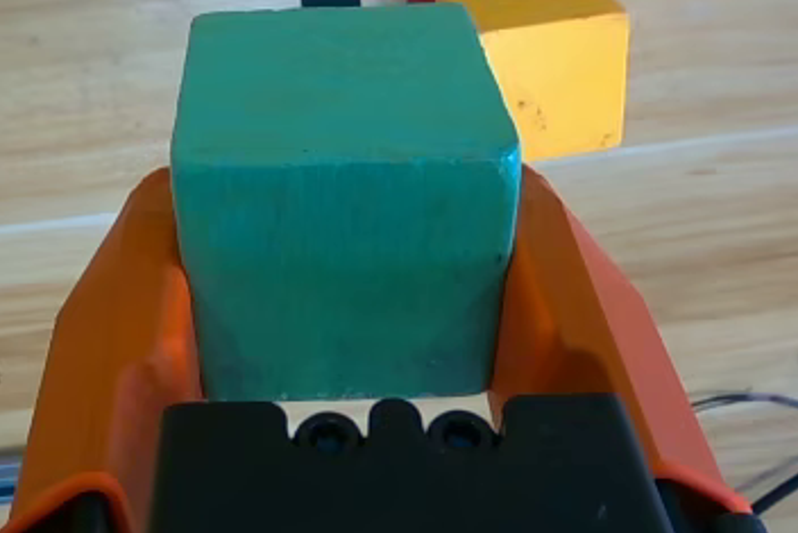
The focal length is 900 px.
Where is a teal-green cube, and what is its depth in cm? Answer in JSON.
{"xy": [350, 162], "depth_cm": 10.5}
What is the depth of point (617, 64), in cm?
22.6
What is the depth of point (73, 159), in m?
0.318
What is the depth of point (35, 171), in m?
0.318
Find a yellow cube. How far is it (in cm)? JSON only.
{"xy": [549, 26], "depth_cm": 22.0}
